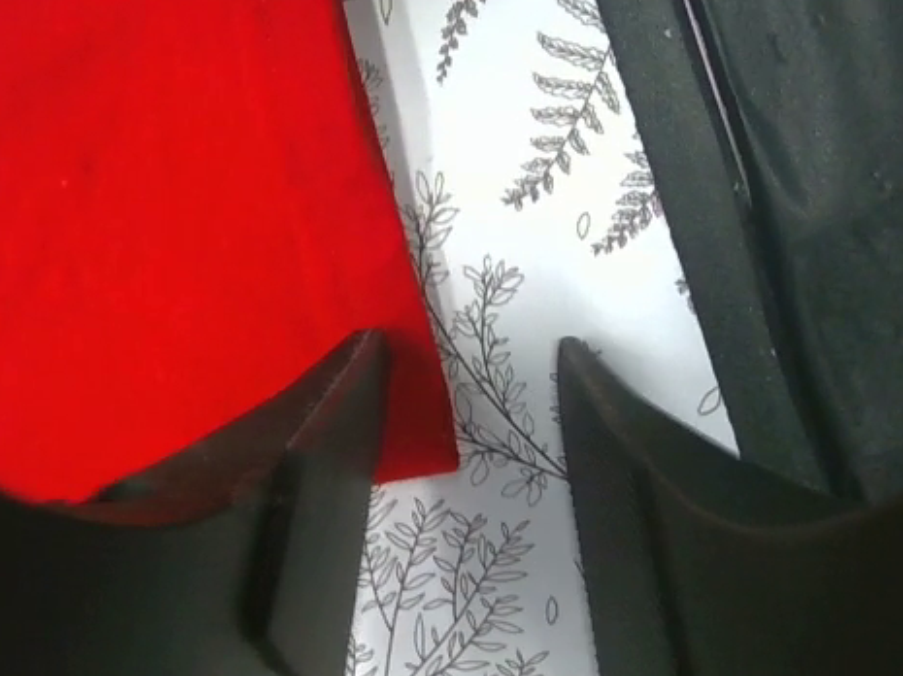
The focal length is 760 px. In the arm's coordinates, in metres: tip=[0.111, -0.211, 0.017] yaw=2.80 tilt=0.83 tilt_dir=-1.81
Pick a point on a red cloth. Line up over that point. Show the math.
Red cloth: at (131, 212)
Where the gripper would land: (468, 344)
Error right in the image ≈ -0.071 m
Error up in the image ≈ 0.027 m
Image right, in the arm's axes = (cos(yaw), sin(yaw)) = (cos(2.80), sin(2.80)) = (-0.942, 0.335)
Image up, in the arm's axes = (-sin(yaw), cos(yaw)) = (-0.335, -0.942)
Move = error right × image right + error up × image up = -0.071 × (-0.942, 0.335) + 0.027 × (-0.335, -0.942) = (0.058, -0.049) m
Target = tip + move = (0.111, -0.211) + (0.058, -0.049) = (0.169, -0.260) m
Length of the move = √(0.058² + (-0.049)²) = 0.076 m
Lined up before moving (within 0.02 m)? 0.076 ≥ 0.02, so no
